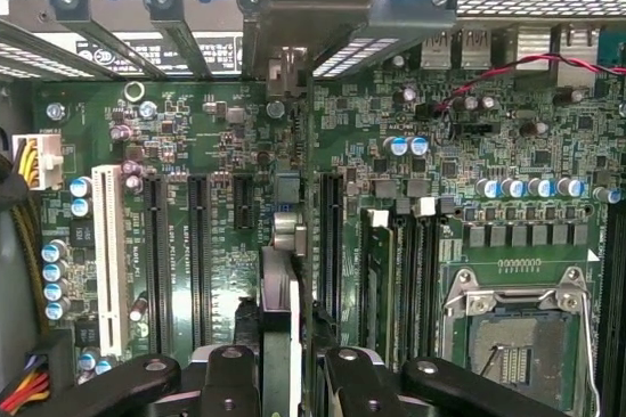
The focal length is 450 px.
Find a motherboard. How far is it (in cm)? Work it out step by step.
Position in the image: (457, 219)
Opposite edges: (43, 204), (603, 249)
Span in pixels = sqrt((603 - 43)**2 + (249 - 204)**2) = 562 px
Real span ~ 27.4 cm
Distance from the camera = focal length * real span / span in pixels = 450 * 27.4 / 562 = 21.9 cm
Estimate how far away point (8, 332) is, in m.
0.192
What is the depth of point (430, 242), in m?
0.214
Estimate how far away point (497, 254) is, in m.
0.219
